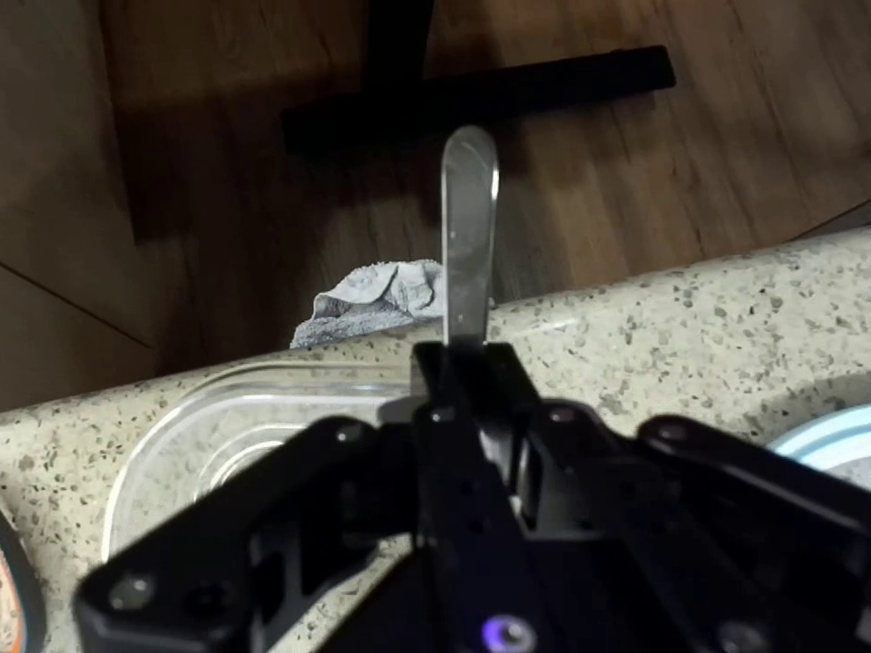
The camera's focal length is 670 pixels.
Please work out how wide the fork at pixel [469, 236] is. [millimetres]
12 millimetres wide.
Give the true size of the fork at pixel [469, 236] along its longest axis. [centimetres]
Best guess, 5.0 centimetres.
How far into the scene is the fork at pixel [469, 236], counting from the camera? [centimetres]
Maybe 15.2 centimetres.
